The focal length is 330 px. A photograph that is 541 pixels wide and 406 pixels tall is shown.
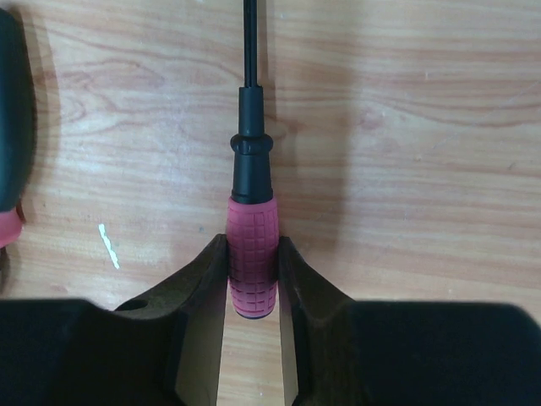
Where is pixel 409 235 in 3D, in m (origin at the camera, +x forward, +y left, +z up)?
(0.143, -0.062, -0.015)

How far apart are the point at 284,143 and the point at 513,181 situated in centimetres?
9.1

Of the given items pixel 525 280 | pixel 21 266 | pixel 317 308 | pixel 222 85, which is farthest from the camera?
pixel 21 266

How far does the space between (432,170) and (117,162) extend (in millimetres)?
132

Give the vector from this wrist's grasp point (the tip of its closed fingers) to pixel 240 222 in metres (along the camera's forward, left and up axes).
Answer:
(-0.023, 0.004, 0.011)

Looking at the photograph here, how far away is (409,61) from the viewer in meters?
0.11

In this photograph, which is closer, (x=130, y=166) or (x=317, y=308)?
(x=317, y=308)

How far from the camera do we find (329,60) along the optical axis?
4.58 inches

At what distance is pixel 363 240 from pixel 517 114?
0.07 metres

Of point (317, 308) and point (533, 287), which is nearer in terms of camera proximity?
point (317, 308)

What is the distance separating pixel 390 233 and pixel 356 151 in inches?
1.62

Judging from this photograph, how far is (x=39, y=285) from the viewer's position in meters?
0.18

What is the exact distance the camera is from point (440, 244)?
0.14 meters

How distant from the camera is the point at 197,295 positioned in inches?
3.21

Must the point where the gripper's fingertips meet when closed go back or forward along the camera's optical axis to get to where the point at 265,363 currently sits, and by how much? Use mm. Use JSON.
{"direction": "forward", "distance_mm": 40}

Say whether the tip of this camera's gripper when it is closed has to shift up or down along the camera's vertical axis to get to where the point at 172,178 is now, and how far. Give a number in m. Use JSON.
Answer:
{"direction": "up", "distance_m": 0.029}

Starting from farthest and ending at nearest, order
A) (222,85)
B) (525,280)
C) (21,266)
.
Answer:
(21,266)
(525,280)
(222,85)

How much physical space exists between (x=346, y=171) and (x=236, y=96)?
5.3 cm

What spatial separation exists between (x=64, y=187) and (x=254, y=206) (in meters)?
0.10

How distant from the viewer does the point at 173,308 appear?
7.0 centimetres

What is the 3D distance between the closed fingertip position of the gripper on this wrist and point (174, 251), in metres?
0.04

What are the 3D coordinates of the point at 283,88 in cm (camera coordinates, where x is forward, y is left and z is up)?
(12.2, -0.6, 4.2)

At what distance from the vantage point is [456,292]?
6.00 inches

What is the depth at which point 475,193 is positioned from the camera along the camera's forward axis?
13.1cm

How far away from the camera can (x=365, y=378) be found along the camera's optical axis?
0.096 feet

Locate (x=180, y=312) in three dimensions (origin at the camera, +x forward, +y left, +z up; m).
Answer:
(0.066, 0.018, -0.022)

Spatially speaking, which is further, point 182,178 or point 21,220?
point 21,220
